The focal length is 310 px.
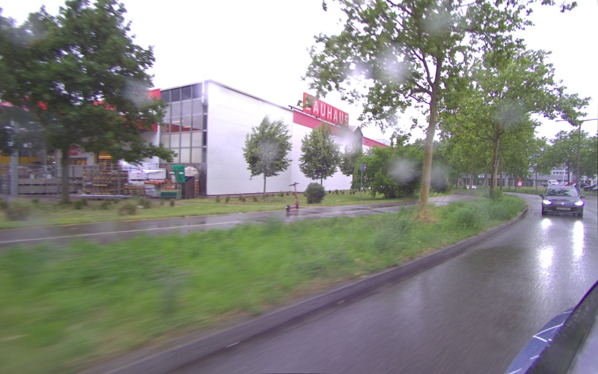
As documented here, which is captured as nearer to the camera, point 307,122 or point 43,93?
point 43,93

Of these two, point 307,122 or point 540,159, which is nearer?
point 307,122

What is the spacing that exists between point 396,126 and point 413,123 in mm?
720

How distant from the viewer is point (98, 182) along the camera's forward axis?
67.6 feet

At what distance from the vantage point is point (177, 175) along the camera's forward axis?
881 inches

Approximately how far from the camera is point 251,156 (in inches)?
906

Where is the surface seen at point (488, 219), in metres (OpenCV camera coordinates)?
(7.41, 1.32, 11.84)

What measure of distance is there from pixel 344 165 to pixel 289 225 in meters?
30.2

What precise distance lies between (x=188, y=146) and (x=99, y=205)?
34.1 feet

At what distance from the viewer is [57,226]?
8312 mm

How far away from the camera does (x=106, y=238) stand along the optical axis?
686 cm

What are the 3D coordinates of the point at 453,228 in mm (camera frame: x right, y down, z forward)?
(4748, 1314, 9262)

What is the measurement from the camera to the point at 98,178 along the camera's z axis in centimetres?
2068

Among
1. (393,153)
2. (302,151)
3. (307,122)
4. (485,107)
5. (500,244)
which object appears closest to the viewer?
(500,244)

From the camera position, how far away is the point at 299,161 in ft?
117

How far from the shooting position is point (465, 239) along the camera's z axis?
7894mm

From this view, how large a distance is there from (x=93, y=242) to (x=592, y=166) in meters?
76.5

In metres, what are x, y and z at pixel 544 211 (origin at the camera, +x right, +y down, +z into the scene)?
(15.32, 1.65, 19.00)

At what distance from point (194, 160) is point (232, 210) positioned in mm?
13923

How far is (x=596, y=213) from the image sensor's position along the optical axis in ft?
58.3

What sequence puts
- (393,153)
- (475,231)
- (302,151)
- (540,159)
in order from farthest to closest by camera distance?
1. (540,159)
2. (302,151)
3. (393,153)
4. (475,231)

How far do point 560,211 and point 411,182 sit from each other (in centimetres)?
1147

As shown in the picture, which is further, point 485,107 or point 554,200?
point 485,107
